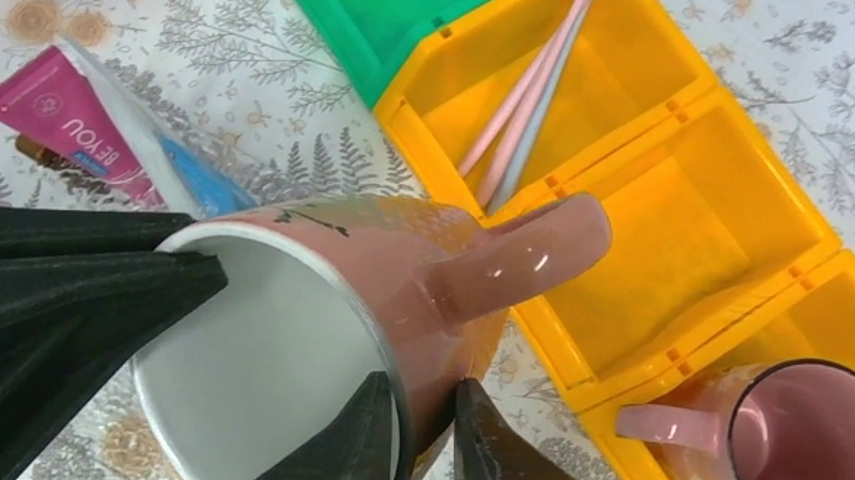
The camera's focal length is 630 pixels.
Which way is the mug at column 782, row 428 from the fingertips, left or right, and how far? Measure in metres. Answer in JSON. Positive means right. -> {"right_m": 0.216}
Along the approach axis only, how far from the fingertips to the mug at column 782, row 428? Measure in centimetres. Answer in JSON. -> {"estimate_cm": 10.7}
